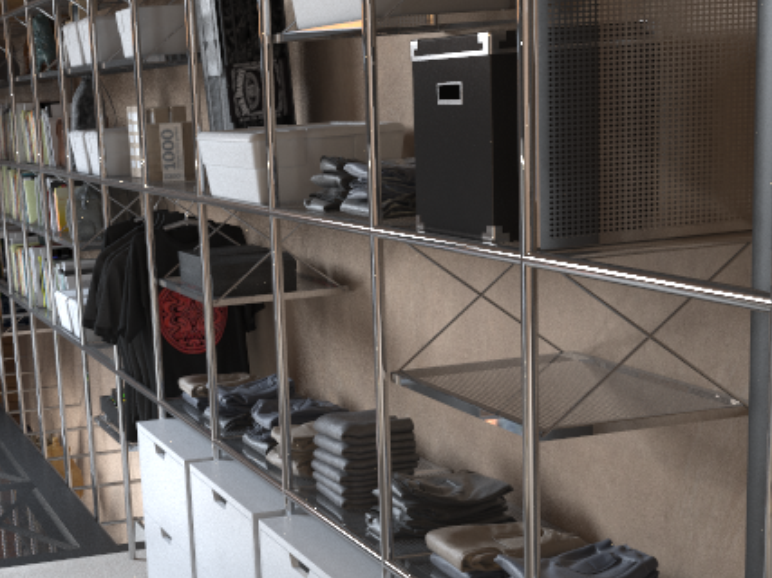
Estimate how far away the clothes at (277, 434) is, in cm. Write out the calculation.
Opposite edges: (249, 432), (314, 427)
Real size ≈ 15.3 cm
Size in the image = √((314 − 249)² + (432 − 427)²) = 65 px
Focal length ≈ 1600 px
Depth = focal length × real size ÷ size in the image = 1600 × 15.3 ÷ 65 = 376.6 cm
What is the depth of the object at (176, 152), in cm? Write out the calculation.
Opposite edges: (175, 121), (179, 184)
Real size ≈ 17.4 cm
Size in the image = √((179 − 175)² + (184 − 121)²) = 63 px
Depth = focal length × real size ÷ size in the image = 1600 × 17.4 ÷ 63 = 441.9 cm
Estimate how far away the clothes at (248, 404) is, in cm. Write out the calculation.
Opposite edges: (219, 401), (308, 398)
Real size ≈ 22.6 cm
Size in the image = √((308 − 219)² + (401 − 398)²) = 89 px
Depth = focal length × real size ÷ size in the image = 1600 × 22.6 ÷ 89 = 406.3 cm
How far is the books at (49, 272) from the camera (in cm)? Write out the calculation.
Opposite edges: (53, 248), (49, 307)
Real size ≈ 24.5 cm
Size in the image = √((53 − 49)² + (307 − 248)²) = 59 px
Depth = focal length × real size ÷ size in the image = 1600 × 24.5 ÷ 59 = 664.4 cm
